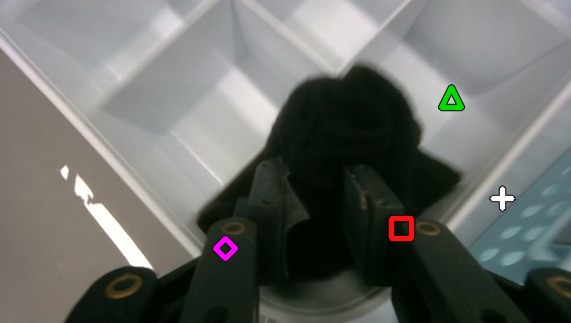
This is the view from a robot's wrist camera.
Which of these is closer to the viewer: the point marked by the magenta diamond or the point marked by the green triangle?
The point marked by the magenta diamond.
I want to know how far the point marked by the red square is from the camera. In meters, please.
0.074 meters.
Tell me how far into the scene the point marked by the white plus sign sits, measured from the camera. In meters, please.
0.162 meters.
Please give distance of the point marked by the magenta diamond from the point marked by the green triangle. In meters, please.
0.165 meters.
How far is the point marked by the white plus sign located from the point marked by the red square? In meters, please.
0.127 meters.
